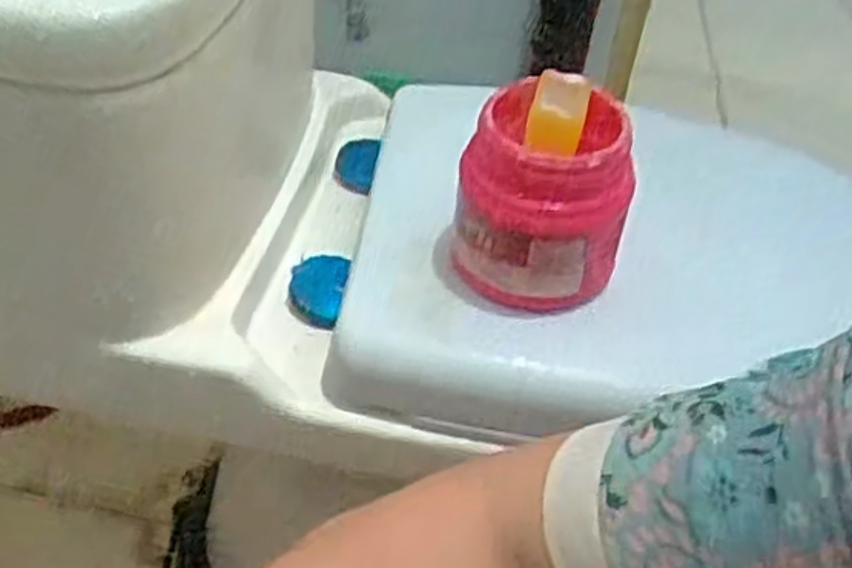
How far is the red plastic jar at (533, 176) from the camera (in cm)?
55.3
